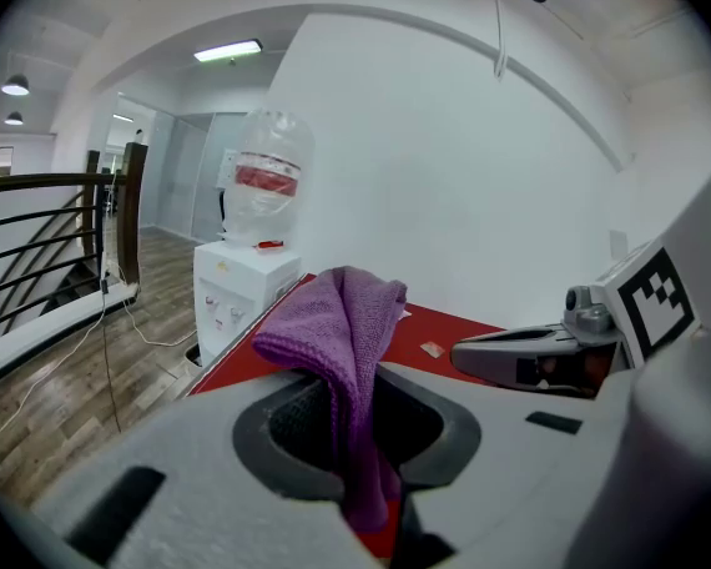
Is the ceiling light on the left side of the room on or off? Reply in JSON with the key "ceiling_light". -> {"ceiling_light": "on"}
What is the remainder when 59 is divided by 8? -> The remainder is 3, because 8 times 7 is 56.
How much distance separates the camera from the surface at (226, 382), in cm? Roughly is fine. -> That's 26 centimeters.
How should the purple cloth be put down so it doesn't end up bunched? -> Lower it slowly until its hanging end touches the surface, then move sideways while releasing so it lays out flat.
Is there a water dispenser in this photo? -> Yes, there is.
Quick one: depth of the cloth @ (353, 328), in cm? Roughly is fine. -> It's roughly 10 centimeters from the lens.
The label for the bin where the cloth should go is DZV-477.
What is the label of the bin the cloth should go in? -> The cloth should go in the bin labelled DZV-477.
